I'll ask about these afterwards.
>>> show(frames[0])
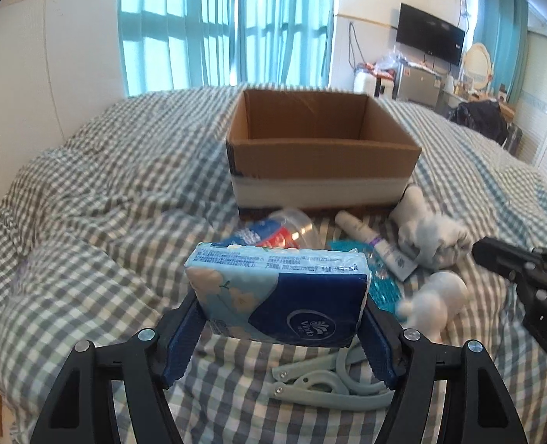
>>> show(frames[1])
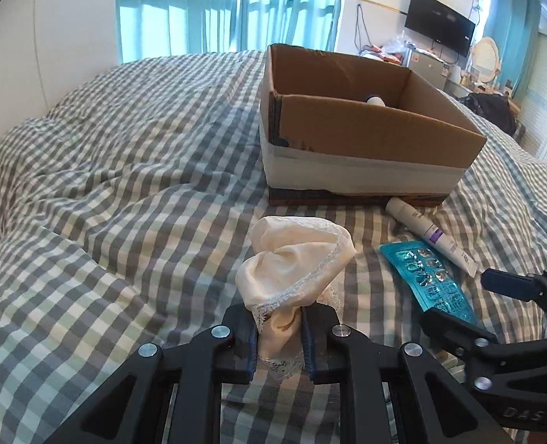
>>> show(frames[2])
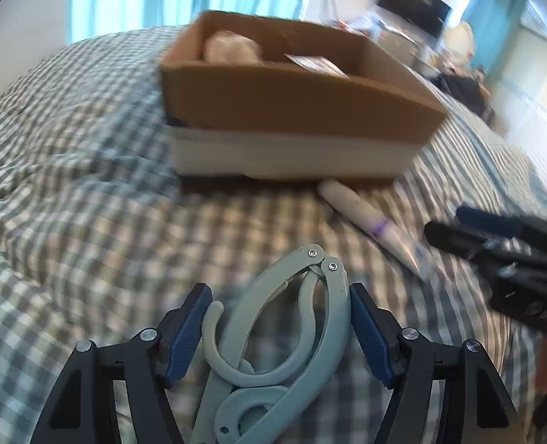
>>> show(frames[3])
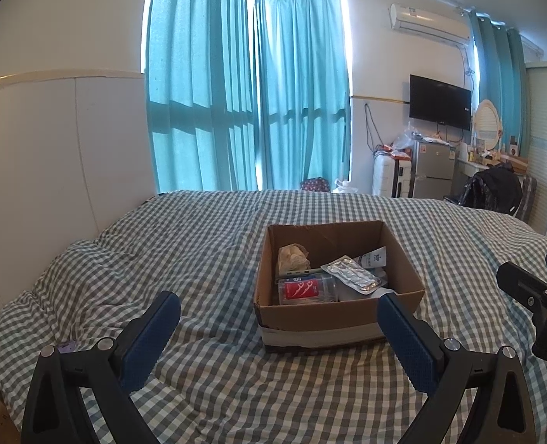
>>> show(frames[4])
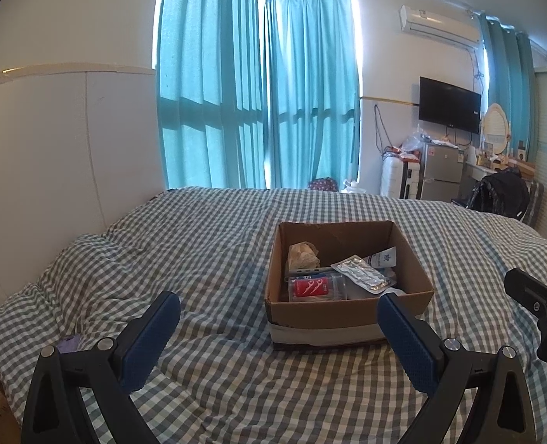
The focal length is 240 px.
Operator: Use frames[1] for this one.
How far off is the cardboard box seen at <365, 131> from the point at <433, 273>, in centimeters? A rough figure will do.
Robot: 12
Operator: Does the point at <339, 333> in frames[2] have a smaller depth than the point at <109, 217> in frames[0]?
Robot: Yes
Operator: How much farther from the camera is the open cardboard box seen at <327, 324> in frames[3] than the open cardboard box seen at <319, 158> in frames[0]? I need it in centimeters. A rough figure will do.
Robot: 4
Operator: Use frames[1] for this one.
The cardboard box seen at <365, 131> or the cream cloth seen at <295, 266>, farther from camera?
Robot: cardboard box
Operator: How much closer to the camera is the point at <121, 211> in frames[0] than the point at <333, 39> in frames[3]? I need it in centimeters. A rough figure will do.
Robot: 152
